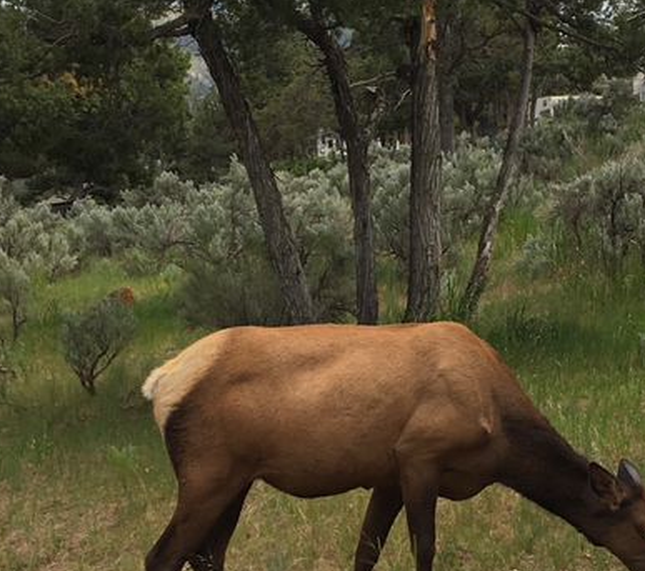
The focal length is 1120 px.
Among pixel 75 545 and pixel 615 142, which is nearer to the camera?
pixel 75 545

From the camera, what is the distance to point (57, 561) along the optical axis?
7627mm

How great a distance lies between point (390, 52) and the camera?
41.1ft

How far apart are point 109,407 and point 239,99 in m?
3.77

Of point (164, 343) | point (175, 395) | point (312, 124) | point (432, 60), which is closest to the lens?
point (175, 395)

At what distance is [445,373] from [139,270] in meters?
19.2

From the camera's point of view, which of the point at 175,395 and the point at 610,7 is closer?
the point at 175,395

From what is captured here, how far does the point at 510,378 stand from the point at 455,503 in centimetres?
239

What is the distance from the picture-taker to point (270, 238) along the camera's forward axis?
12.6m

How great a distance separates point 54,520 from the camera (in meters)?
8.32

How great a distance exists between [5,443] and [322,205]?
8631 mm

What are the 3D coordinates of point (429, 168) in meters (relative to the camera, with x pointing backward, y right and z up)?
(-12.28, 1.15, 1.26)

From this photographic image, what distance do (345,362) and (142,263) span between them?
19.1 meters

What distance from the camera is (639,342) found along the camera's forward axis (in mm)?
10533

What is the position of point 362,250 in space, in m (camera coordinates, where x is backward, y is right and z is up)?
(-12.83, 0.45, 0.40)

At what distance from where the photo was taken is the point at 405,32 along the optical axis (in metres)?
12.3

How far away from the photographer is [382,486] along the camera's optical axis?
511 cm

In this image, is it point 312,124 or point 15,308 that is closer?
point 15,308

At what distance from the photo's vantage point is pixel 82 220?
106ft

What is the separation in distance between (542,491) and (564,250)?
1013 centimetres

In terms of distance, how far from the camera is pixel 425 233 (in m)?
12.3

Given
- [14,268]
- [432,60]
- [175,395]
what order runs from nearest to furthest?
[175,395] → [432,60] → [14,268]

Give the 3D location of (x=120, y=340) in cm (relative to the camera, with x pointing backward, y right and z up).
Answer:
(-1258, -228, -62)
